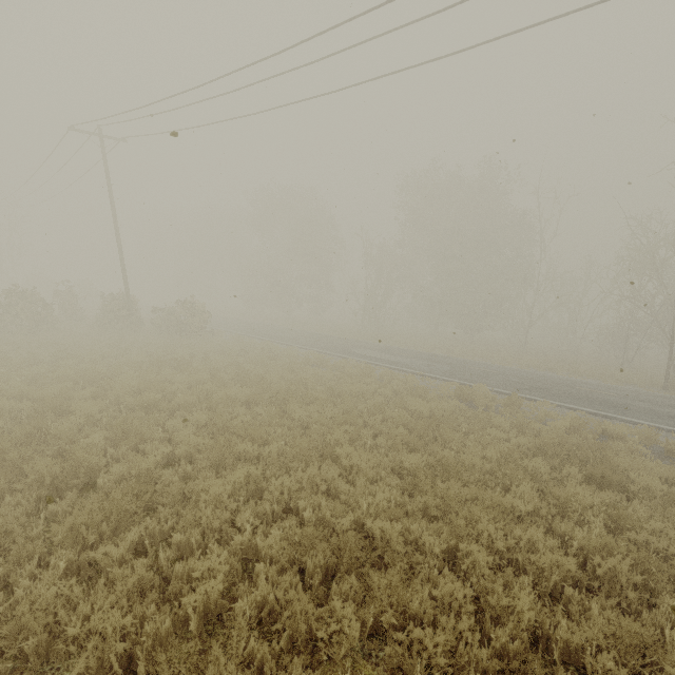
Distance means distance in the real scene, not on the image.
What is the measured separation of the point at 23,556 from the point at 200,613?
2470 millimetres

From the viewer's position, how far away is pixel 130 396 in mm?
10195

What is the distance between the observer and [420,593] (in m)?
4.14

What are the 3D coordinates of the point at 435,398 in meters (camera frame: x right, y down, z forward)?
(3.34, 2.07, 11.54)

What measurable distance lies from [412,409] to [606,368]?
676 inches

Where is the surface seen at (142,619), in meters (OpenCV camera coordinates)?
(-2.13, 3.09, 3.69)

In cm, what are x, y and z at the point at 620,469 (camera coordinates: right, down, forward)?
(633, 296, 755)

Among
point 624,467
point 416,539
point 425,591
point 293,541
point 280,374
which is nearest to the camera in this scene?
point 425,591

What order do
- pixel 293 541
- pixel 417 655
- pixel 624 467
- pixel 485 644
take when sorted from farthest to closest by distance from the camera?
1. pixel 624 467
2. pixel 293 541
3. pixel 485 644
4. pixel 417 655

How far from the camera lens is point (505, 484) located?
275 inches

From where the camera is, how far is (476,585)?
4270 mm

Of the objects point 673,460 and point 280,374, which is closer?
point 673,460

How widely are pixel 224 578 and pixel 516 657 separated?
345 centimetres

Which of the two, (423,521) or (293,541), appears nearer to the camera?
(293,541)

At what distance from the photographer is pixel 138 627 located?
11.2 feet

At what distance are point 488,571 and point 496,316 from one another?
32868mm

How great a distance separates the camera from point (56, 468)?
18.6 ft

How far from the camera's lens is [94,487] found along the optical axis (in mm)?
6254

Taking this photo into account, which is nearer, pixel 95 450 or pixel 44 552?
pixel 44 552

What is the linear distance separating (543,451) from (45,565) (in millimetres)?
9927

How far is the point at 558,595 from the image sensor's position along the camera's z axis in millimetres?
4641

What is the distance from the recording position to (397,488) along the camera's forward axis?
6.45m
